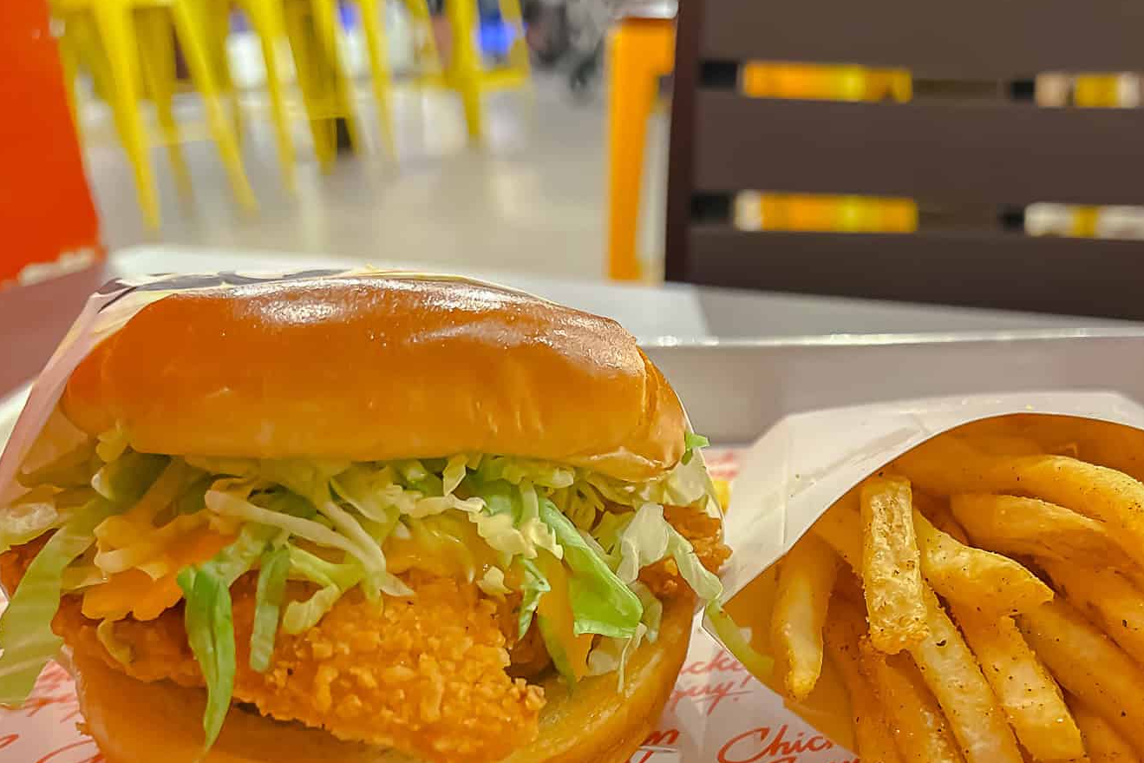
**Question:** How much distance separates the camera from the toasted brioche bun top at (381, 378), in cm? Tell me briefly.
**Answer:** The toasted brioche bun top at (381, 378) is at a depth of 26.0 cm.

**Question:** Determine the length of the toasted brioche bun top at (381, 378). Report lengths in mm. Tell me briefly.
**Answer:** Along its longest axis, the toasted brioche bun top at (381, 378) measures 107 mm.

